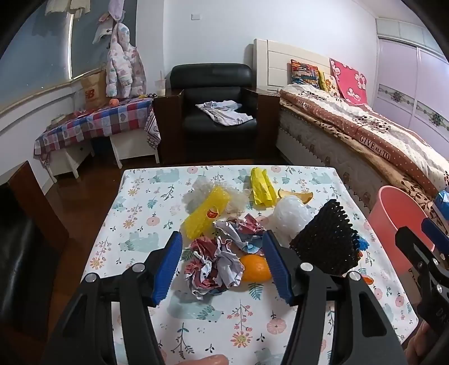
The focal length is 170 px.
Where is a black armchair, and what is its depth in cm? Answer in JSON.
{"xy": [213, 93], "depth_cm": 141.5}
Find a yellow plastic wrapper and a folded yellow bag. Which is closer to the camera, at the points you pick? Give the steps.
Yellow plastic wrapper: at (203, 215), depth ≈ 23.3 cm
Folded yellow bag: at (261, 187), depth ≈ 31.0 cm
Depths: 23.3 < 31.0
Closer to the camera: yellow plastic wrapper
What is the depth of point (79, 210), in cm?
94.0
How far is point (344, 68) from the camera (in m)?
1.447
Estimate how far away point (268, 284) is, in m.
0.193
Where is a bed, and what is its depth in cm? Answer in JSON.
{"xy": [365, 132], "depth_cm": 57.1}
